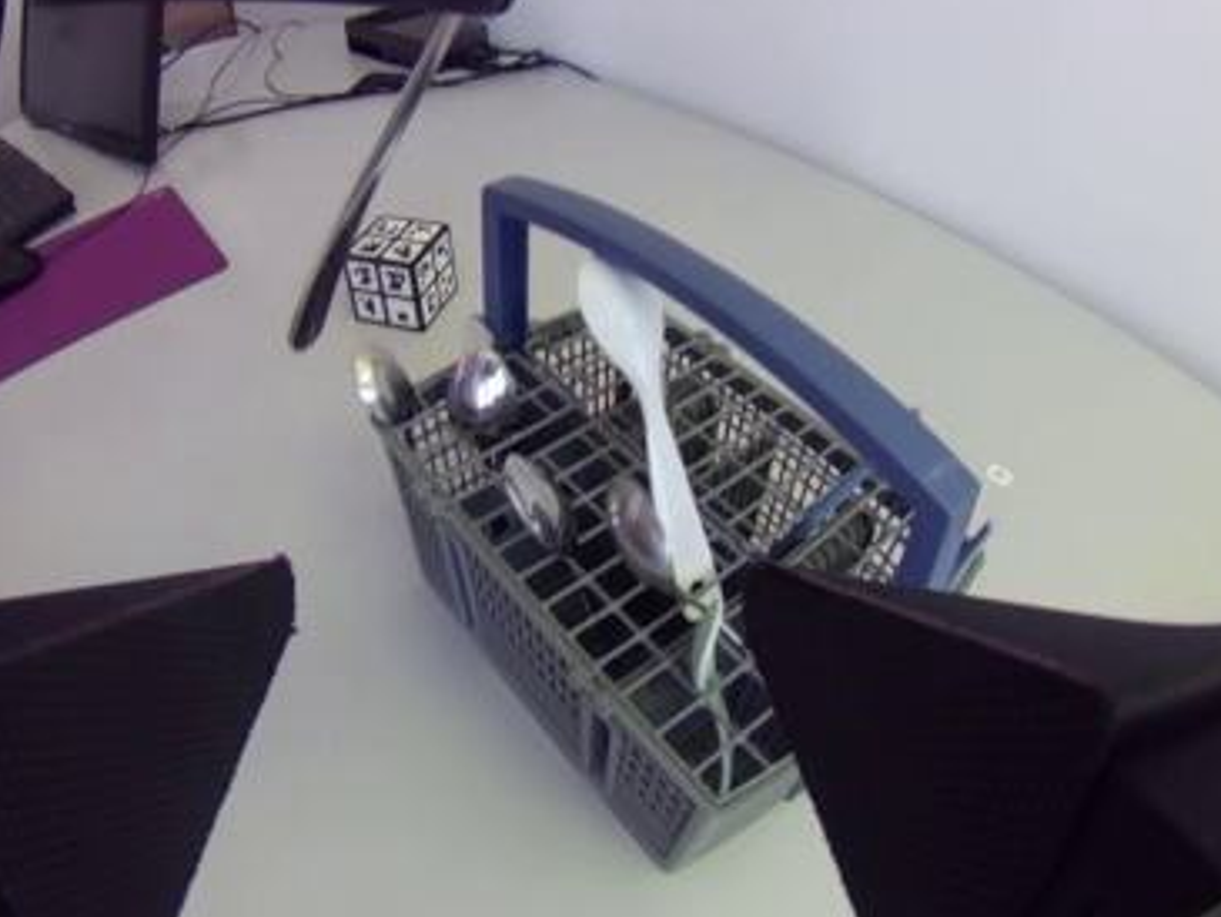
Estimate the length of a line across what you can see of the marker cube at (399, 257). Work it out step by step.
True size ≈ 8.6 cm
Opposite edges: (399, 215), (399, 329)
Size in the image = 329 - 215 = 114 px
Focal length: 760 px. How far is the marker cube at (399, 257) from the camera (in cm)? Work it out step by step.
Depth = focal length · true size / size in the image = 760 · 8.6 / 114 = 57.3 cm
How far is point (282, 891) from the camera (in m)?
0.268
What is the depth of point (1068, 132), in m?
0.505
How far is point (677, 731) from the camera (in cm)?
21.4
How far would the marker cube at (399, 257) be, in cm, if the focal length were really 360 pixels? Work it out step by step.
Depth = focal length · true size / size in the image = 360 · 8.6 / 114 = 27.2 cm
